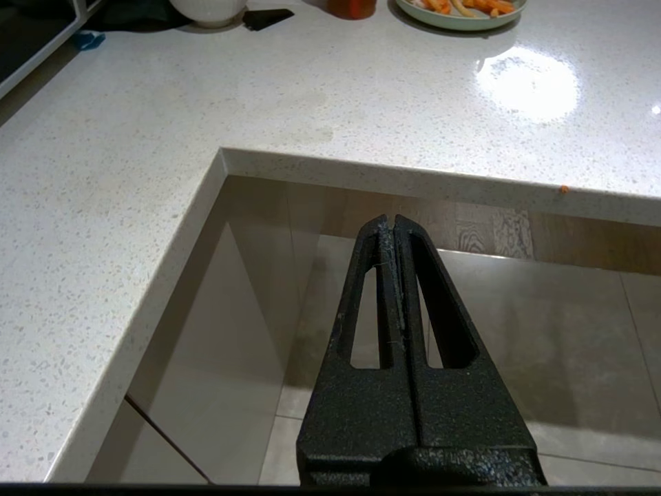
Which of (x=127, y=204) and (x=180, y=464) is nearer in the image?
(x=127, y=204)

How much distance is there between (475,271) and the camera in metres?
1.46

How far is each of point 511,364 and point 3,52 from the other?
4.113ft

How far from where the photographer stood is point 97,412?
0.31 metres

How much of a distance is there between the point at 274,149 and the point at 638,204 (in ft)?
1.21

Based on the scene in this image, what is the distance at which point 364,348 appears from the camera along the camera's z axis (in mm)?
1261

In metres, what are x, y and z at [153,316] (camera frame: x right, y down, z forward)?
(-0.141, 0.055, 0.367)

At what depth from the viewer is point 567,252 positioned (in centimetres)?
150.8

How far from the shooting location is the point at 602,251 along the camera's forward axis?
59.44 inches

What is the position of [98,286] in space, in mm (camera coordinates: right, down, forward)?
(-180, 30, 360)

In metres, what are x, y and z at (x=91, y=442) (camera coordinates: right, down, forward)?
(-0.157, 0.129, 0.303)

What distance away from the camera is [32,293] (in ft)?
1.17

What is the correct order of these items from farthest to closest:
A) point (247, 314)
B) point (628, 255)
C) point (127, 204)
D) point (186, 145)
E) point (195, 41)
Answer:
point (628, 255), point (247, 314), point (195, 41), point (186, 145), point (127, 204)

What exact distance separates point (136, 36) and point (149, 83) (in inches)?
4.97

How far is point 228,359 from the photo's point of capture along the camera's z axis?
0.64 meters

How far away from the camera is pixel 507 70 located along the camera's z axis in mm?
576

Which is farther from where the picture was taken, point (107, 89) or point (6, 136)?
point (107, 89)

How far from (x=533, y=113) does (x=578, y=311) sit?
104.9cm

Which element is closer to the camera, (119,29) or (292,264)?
(119,29)

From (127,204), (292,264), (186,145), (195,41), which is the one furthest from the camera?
(292,264)

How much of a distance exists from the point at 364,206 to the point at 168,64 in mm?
1114

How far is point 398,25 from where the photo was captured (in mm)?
654

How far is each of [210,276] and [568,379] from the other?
3.607 feet
